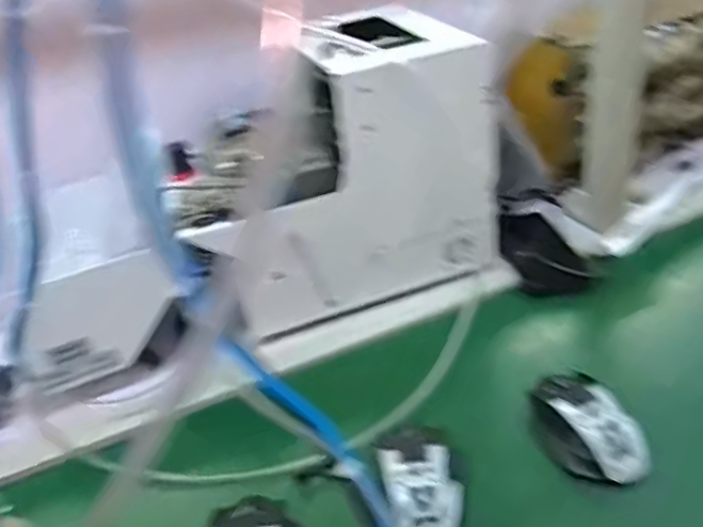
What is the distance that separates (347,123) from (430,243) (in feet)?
0.53

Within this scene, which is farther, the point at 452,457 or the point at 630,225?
the point at 630,225

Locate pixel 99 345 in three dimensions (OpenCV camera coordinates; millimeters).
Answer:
(-251, 81, 700)

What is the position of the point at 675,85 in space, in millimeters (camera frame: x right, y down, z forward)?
(437, -239, 914)

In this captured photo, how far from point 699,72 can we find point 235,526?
2.740 ft

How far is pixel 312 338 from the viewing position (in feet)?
2.46

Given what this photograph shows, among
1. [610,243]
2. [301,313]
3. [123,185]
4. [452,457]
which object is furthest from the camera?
[610,243]

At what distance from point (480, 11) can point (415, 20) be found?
11.8 cm

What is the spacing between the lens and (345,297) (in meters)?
0.76

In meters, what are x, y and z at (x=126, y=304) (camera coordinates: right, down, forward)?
(-0.223, 0.040, 0.693)

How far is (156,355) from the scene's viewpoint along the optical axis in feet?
2.49

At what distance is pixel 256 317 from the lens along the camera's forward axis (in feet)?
2.41

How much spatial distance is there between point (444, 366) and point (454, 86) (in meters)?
0.28

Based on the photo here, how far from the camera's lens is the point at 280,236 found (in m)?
0.71

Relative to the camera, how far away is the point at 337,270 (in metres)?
0.74

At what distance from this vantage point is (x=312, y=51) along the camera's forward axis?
67.7 centimetres

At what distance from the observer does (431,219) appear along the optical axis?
726 mm

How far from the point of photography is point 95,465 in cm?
73.8

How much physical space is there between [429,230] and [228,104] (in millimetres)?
274

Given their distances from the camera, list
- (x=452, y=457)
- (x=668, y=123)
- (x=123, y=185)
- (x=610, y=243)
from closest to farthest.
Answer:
(x=452, y=457), (x=123, y=185), (x=610, y=243), (x=668, y=123)

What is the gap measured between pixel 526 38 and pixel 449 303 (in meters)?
0.37

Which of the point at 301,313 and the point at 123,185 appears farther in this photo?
the point at 301,313

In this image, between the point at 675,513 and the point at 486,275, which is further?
the point at 486,275
